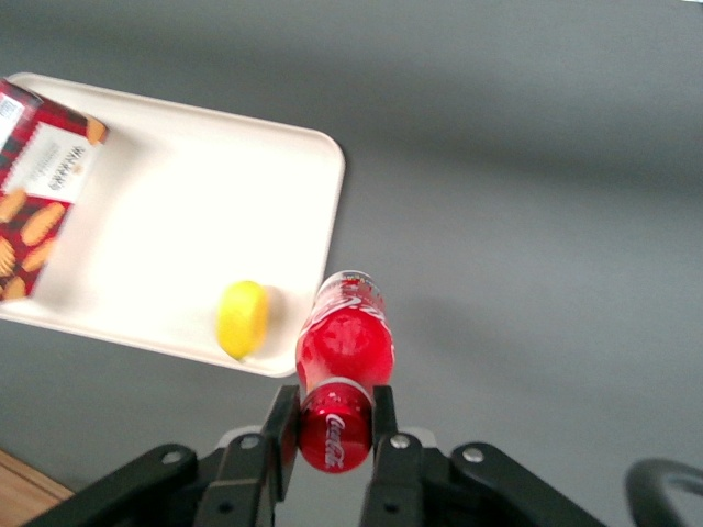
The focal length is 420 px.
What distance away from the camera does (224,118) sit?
0.460 m

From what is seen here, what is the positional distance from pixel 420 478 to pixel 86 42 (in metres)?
0.562

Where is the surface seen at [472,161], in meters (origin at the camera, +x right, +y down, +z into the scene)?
(0.125, -0.110, 0.455)

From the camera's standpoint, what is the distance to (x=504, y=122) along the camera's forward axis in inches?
17.81

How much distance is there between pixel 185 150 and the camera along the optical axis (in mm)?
464

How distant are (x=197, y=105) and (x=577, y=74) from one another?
411 mm

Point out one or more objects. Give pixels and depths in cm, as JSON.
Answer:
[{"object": "bottle", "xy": [342, 340], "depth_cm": 18.1}]

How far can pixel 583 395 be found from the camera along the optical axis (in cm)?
46.4

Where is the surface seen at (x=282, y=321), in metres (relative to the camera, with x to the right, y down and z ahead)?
(-0.082, 0.063, 0.468)

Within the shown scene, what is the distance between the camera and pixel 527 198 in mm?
455

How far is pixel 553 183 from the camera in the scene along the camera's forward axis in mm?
454

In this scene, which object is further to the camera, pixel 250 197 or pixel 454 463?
pixel 250 197

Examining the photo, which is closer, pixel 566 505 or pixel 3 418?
pixel 566 505

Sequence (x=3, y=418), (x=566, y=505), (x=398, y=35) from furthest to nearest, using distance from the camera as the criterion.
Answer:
(x=3, y=418) → (x=398, y=35) → (x=566, y=505)

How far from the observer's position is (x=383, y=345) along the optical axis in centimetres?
19.0

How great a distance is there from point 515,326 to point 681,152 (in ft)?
0.844

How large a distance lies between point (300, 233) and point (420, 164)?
15.0 cm

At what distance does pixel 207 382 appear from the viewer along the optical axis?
474 mm
